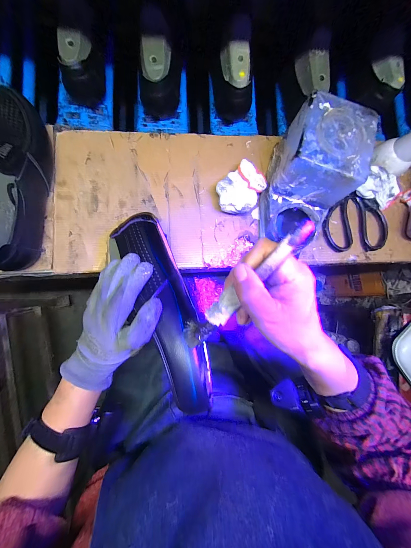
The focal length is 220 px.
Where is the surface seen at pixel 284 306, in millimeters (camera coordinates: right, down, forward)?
(63, 26, 172)

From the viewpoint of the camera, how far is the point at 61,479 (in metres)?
0.255

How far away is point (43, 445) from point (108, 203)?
33.2 cm

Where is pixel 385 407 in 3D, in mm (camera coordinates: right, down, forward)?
(186, 138, 223)

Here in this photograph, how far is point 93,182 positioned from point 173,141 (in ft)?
0.502

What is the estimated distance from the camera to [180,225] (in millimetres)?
360

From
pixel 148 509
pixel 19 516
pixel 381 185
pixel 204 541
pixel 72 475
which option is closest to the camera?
pixel 204 541

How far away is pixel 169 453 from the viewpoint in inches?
9.41

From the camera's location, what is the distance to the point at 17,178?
286mm

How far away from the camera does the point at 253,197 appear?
347mm

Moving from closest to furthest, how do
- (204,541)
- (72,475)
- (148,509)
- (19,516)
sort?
1. (204,541)
2. (148,509)
3. (19,516)
4. (72,475)

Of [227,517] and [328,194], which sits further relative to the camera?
[328,194]

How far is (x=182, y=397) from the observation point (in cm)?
21.0

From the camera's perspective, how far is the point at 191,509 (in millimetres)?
183

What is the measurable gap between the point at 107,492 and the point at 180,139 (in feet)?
1.589

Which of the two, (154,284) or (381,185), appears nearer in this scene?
(154,284)

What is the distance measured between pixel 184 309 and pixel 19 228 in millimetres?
251

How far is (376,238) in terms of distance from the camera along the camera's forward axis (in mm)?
387

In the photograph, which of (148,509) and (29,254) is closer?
(148,509)

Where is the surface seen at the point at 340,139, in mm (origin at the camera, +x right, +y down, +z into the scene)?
(173, -172, 277)

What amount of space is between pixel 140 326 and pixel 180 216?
0.688 ft

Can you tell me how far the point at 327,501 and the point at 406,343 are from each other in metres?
0.542

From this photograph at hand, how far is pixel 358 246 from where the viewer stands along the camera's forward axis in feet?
1.264
